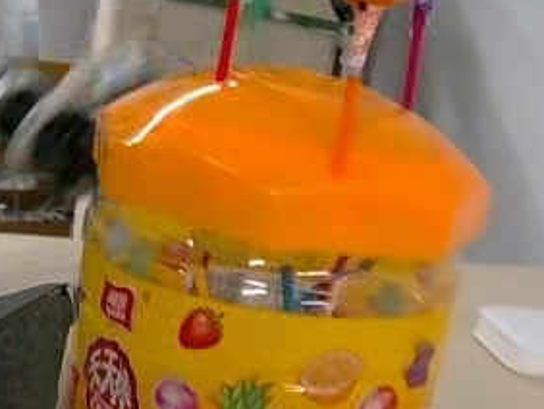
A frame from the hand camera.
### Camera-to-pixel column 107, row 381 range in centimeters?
23.1 cm

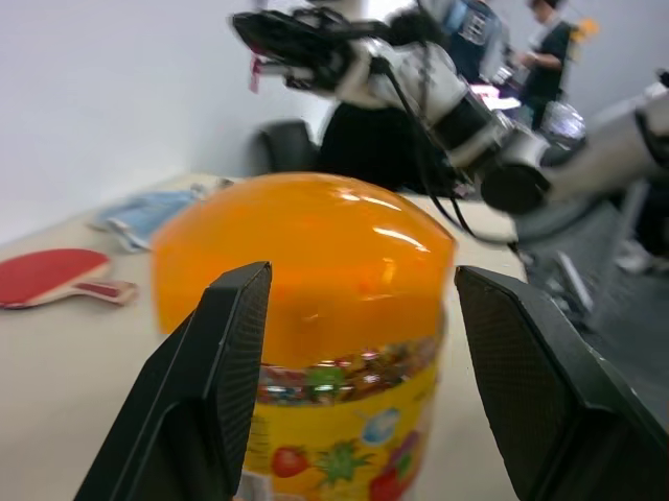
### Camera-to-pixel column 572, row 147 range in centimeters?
34.2 cm

